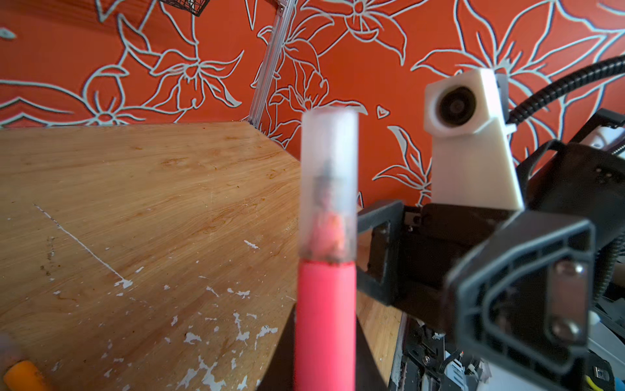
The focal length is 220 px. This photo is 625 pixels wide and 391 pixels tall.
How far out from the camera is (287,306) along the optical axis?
0.340 meters

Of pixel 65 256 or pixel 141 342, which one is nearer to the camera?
pixel 141 342

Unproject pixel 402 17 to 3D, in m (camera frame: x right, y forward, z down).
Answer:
(0.229, 0.595, -0.431)

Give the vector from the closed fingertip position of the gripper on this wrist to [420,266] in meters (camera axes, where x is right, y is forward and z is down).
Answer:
(0.069, 0.050, -0.003)

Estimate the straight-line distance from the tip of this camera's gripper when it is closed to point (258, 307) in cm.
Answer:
26.6

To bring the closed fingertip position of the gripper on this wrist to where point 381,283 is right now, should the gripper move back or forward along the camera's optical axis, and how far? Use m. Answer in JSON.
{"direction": "forward", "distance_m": 0.048}

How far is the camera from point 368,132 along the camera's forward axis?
27.96 inches

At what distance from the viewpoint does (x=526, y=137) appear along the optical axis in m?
0.546

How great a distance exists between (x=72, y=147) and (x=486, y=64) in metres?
0.901

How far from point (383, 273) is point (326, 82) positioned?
70.1cm

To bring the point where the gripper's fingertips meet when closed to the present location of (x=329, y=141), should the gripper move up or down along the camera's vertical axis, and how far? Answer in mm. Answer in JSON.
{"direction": "up", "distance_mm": 62}

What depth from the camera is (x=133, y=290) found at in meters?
0.272

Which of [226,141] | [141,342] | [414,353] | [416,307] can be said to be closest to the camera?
[416,307]

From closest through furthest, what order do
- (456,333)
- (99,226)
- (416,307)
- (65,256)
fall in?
(456,333) → (416,307) → (65,256) → (99,226)

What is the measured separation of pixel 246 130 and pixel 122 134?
1.139 feet

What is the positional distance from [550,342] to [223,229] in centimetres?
41.1

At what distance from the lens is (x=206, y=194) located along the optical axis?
17.71 inches

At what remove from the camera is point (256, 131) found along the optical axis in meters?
0.792

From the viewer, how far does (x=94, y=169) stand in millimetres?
380

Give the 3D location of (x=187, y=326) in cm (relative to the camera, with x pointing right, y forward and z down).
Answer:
(-4.7, 7.9, 4.7)

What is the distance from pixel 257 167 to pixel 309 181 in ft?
1.905

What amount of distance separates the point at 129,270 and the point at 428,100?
1.252 ft

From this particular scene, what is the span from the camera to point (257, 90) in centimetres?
83.6

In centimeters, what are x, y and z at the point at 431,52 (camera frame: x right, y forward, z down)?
(30.2, 58.5, -33.6)

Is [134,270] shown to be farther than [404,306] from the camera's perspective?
Yes

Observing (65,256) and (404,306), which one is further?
(65,256)

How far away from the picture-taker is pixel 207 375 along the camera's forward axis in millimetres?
240
